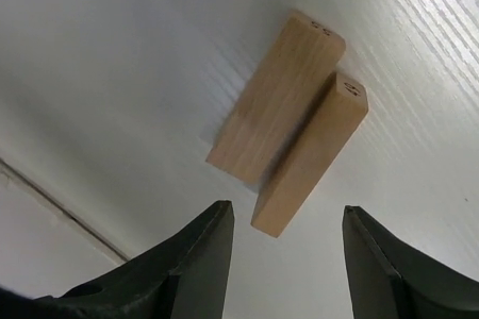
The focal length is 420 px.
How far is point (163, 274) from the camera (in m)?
0.082
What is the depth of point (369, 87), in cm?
17.6
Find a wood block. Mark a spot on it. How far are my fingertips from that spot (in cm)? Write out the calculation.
Where the fingertips would meet: at (284, 214), depth ≈ 14.9 cm
Wood block: at (290, 78), depth ≈ 16.2 cm
Forward = object depth - fingertip depth = 16.2 - 14.9 = 1.3 cm
Right of the fingertips ≈ 0.2 cm
Down from the fingertips ≈ -5.0 cm
Distance = √(forward² + right² + down²) = √(1.3² + 0.2² + (-5.0)²) = 5.2 cm
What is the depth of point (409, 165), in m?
0.193
